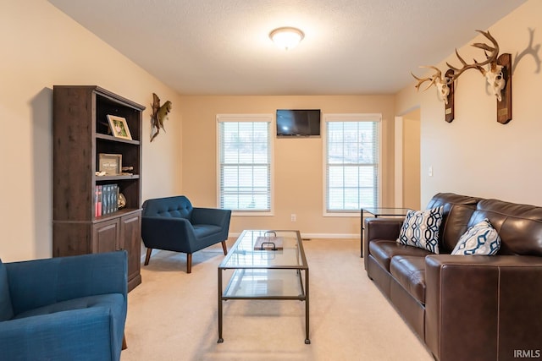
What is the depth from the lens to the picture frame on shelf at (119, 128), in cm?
262.5
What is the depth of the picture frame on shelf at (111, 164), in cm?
264.6
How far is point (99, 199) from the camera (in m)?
2.344
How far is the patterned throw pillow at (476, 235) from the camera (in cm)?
176.5
